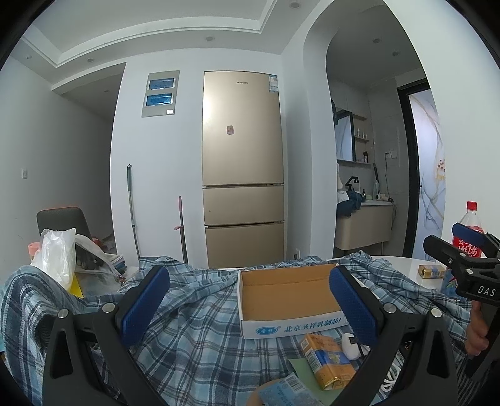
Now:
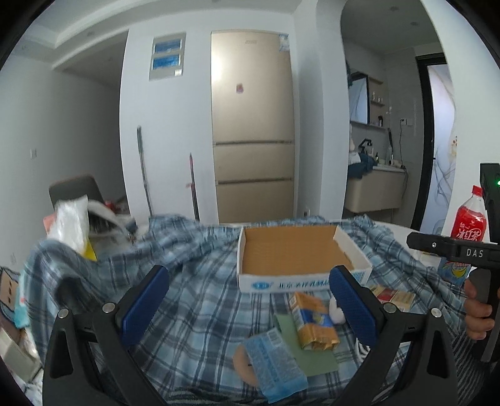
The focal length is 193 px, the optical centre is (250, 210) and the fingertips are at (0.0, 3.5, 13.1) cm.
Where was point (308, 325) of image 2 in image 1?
[327, 366]
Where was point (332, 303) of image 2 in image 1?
[344, 341]
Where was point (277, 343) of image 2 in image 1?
[298, 389]
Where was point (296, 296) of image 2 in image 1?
[308, 338]
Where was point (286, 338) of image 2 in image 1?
[304, 381]
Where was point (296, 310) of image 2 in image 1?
[310, 352]
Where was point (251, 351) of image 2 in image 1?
[269, 399]
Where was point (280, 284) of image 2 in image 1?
[287, 328]
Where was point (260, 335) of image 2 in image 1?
[277, 382]
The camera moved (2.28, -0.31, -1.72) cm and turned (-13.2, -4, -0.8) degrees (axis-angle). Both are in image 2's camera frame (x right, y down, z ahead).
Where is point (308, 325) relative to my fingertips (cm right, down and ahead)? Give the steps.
Match in image 1: (327, 366)
Lens distortion: too large to triangulate
Depth ≈ 19.0 cm
Right of the camera ≈ 6.9 cm
Down from the camera ≈ 13.6 cm
Offset = (right, down, depth) - fingertips = (6.9, 13.6, 19.0) - (0.0, 3.5, 13.1) = (6.9, 10.1, 5.9) cm
Between the fingers? no
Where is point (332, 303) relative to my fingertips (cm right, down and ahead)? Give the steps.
Match in image 1: (344, 341)
Lens distortion: too large to triangulate
Depth ≈ 23.2 cm
Right of the camera ≈ 11.7 cm
Down from the camera ≈ 13.2 cm
Offset = (right, down, depth) - fingertips = (11.7, 13.2, 23.2) - (0.0, 3.5, 13.1) = (11.7, 9.7, 10.1) cm
Between the fingers? no
